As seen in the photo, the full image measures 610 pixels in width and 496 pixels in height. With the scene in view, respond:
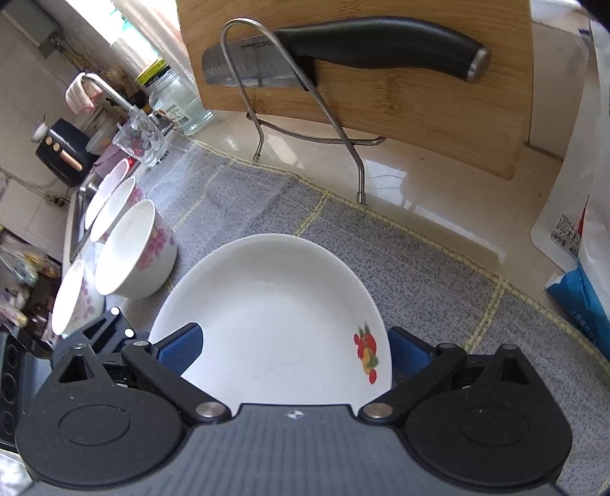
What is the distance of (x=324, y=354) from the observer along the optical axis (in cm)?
14.1

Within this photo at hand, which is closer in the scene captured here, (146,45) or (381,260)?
(381,260)

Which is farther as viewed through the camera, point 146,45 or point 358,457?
point 146,45

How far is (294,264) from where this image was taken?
0.157 metres

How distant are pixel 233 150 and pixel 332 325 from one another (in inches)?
10.77

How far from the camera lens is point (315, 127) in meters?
0.273

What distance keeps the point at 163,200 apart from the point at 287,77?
10.40 inches

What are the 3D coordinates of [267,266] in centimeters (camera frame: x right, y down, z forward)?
(-1.6, 0.3, 16.7)

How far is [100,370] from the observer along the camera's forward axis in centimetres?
6.6

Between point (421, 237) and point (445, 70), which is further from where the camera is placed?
point (421, 237)

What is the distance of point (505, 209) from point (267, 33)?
0.618 ft

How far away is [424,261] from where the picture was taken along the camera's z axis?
161 mm

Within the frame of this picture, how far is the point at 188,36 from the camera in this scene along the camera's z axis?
0.776 feet

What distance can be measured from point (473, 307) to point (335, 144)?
186mm

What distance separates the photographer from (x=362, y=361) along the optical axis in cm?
12.1

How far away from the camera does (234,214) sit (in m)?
0.264

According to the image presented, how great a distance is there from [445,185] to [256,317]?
0.158 metres

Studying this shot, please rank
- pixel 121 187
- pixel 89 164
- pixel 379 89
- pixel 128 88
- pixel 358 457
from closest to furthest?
pixel 358 457
pixel 379 89
pixel 121 187
pixel 128 88
pixel 89 164

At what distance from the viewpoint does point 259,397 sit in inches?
5.94

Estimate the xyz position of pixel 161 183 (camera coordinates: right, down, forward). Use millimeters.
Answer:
(-208, -121, 398)

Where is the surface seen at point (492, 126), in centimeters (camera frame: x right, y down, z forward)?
(8.9, -6.1, 9.4)

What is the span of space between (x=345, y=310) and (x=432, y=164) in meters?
0.135

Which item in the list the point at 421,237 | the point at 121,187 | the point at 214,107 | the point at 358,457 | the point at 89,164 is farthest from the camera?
the point at 89,164
